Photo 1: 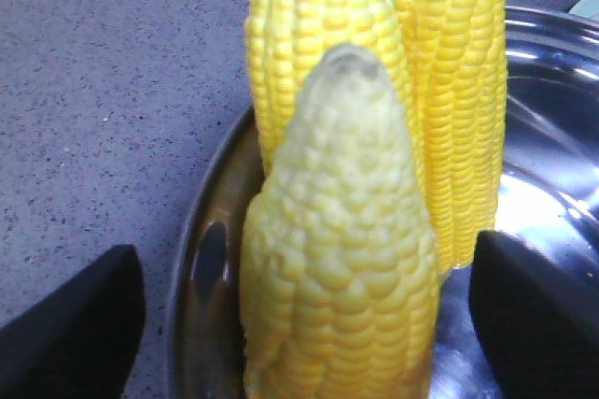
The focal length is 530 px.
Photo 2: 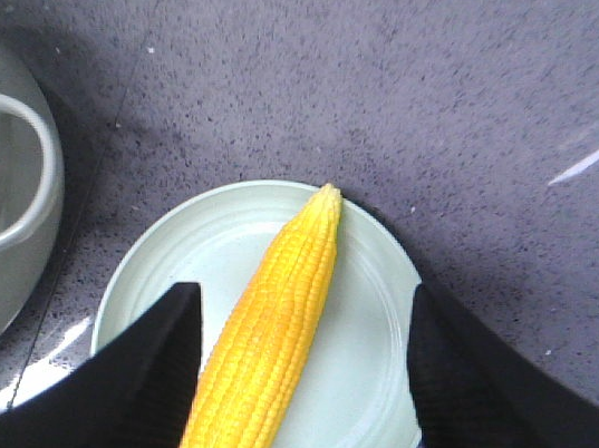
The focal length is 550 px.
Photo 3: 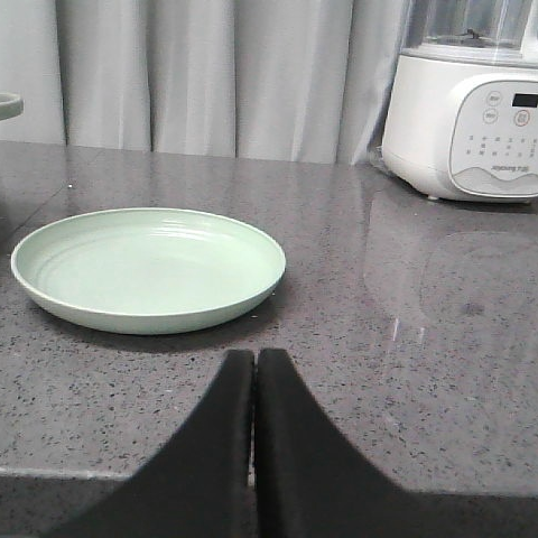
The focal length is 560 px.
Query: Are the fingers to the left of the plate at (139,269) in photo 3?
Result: No.
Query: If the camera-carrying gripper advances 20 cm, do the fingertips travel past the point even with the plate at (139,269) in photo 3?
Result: No.
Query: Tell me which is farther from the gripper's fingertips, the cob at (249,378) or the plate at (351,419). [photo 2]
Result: The plate.
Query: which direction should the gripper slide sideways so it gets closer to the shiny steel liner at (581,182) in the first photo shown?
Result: Right.
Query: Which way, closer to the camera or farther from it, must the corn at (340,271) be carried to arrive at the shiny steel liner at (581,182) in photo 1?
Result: Farther.
